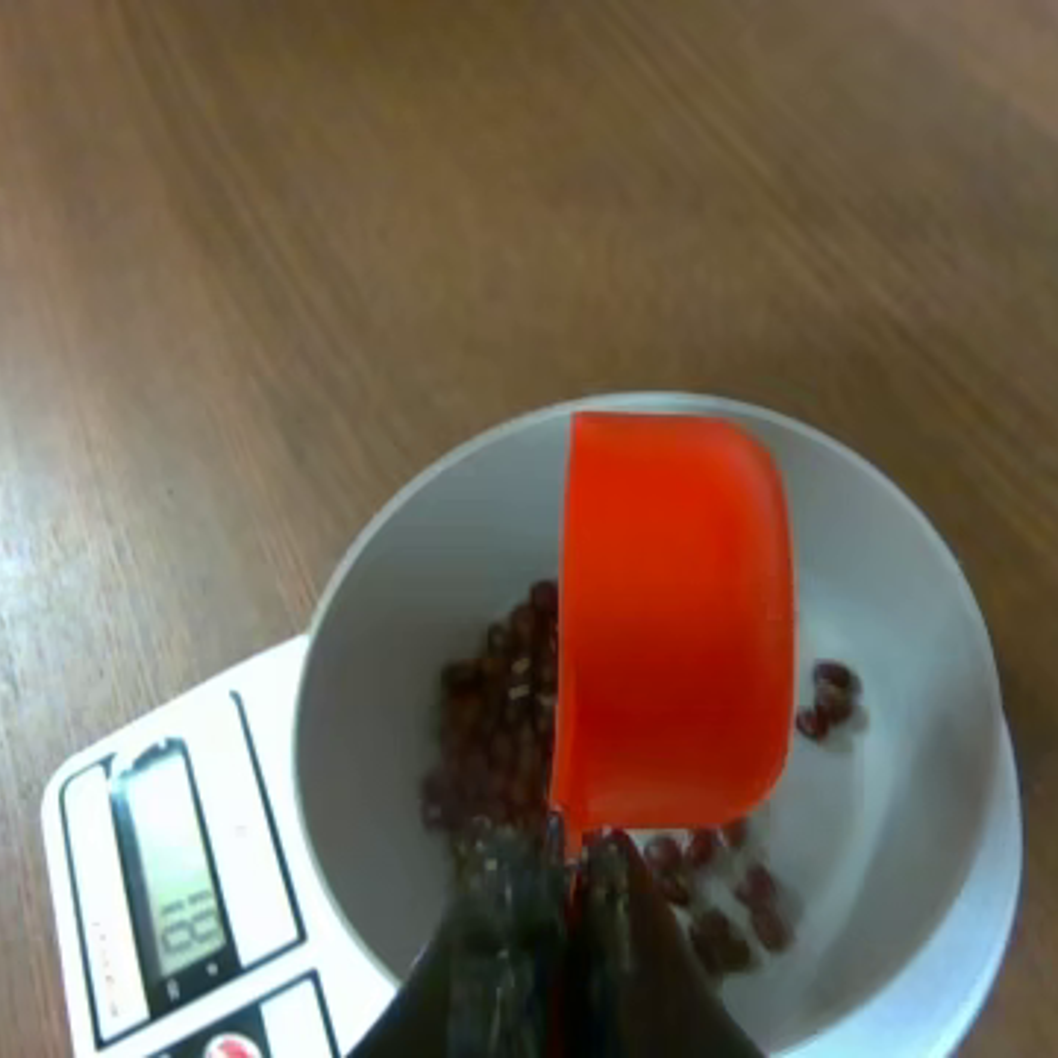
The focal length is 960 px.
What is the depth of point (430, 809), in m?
0.19
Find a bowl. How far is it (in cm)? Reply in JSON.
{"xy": [886, 824], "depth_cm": 18.1}
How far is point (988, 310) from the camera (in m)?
0.30
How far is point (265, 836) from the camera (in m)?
0.23
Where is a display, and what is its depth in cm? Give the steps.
Location: (186, 938)
Edges: (147, 763), (193, 963)
Apparent size = sqrt((193 - 147)^2 + (963 - 763)^2) = 205 px
Physical size: about 5.1 cm
Distance from the camera = focal length * physical size / apparent size = 960 * 5.1 / 205 = 23.9 cm
